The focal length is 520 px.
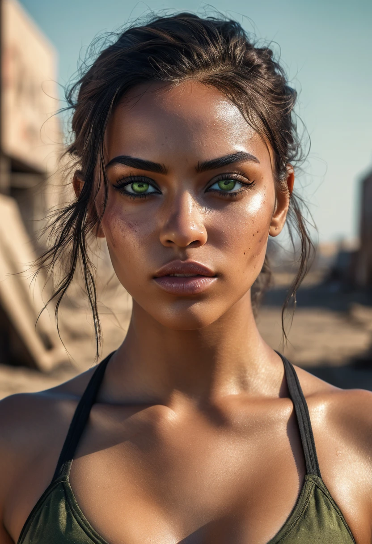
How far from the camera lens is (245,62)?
1.55 m

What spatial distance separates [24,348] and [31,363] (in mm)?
230

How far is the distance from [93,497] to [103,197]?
81cm

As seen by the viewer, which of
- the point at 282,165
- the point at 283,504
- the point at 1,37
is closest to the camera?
the point at 283,504

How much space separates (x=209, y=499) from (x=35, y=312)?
6.29 meters

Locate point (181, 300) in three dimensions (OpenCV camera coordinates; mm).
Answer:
(-11, 73, 1350)

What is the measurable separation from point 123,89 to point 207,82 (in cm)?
24

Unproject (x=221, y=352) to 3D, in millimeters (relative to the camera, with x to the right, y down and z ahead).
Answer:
(106, 242, 1578)

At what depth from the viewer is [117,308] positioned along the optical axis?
12.4 meters

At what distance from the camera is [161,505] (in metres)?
1.34

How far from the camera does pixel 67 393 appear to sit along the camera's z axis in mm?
1662

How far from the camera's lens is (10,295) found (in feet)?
23.0

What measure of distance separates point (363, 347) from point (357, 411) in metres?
8.32

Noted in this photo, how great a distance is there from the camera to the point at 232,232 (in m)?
1.39

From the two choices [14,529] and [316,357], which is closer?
[14,529]

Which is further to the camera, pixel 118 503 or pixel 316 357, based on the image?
pixel 316 357

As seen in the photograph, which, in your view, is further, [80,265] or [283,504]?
[80,265]

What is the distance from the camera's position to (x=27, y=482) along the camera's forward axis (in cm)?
143

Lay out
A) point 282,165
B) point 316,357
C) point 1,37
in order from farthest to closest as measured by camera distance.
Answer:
point 1,37 > point 316,357 > point 282,165

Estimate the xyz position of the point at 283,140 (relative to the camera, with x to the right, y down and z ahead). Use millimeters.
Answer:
(308, -415, 1651)

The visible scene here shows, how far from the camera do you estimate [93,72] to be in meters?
1.61

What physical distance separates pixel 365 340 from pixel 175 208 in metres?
9.56

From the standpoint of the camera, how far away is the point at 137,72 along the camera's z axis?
4.79 feet
